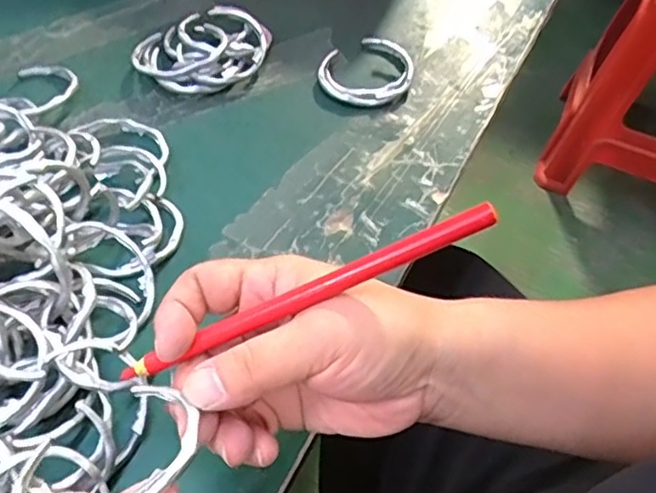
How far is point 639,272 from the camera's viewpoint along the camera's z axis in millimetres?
1230

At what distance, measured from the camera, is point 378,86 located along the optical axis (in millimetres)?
438

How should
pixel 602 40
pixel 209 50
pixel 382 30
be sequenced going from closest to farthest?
pixel 209 50 → pixel 382 30 → pixel 602 40

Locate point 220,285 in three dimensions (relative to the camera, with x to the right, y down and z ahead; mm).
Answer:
(-45, 16, 255)

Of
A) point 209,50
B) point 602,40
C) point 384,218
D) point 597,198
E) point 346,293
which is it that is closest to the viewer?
point 346,293

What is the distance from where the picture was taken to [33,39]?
450 mm

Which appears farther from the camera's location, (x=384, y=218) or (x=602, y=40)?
(x=602, y=40)

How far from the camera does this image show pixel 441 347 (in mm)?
244

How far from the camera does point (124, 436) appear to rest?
0.29 meters

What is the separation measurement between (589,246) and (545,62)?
445mm

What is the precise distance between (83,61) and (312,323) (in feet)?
1.04

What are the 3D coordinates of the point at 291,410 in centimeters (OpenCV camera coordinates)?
(-1.6, 7.1, 26.7)

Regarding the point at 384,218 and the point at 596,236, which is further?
the point at 596,236

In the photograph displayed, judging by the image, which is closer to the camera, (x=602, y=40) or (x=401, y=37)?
(x=401, y=37)

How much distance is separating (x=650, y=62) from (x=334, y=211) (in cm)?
107.1

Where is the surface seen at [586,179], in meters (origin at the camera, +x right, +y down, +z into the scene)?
(0.548, -0.141, 1.295)

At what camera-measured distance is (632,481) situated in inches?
8.59

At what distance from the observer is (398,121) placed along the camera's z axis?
0.42 meters

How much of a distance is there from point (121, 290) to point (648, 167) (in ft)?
3.87

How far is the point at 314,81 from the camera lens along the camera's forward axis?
1.421ft

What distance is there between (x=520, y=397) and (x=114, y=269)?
22.1 cm

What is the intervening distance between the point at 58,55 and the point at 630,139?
3.600 feet

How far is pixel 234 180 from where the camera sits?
0.39m
